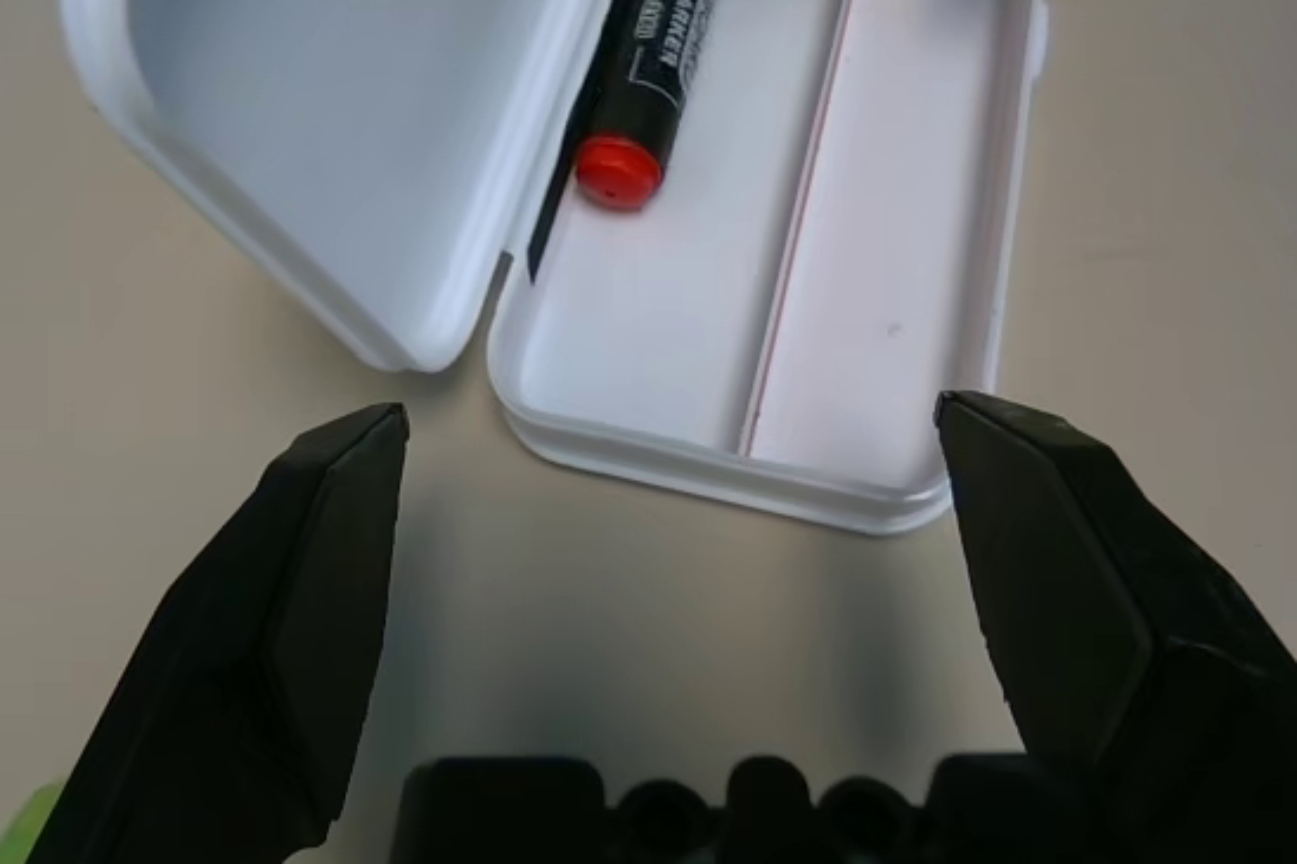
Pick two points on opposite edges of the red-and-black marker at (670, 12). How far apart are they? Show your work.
Physical size ~ 1.7 cm
Opposite edges: (632, 1), (709, 24)
Size in the image = sqrt((709 - 632)**2 + (24 - 1)**2) = 80 px
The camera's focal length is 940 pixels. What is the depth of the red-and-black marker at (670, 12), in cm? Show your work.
Depth = focal length * physical size / size in the image = 940 * 1.7 / 80 = 20.0 cm
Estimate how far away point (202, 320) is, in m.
0.18
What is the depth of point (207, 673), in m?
0.08
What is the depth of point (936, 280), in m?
0.17
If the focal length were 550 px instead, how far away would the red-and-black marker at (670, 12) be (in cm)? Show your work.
Depth = focal length * physical size / size in the image = 550 * 1.7 / 80 = 11.7 cm
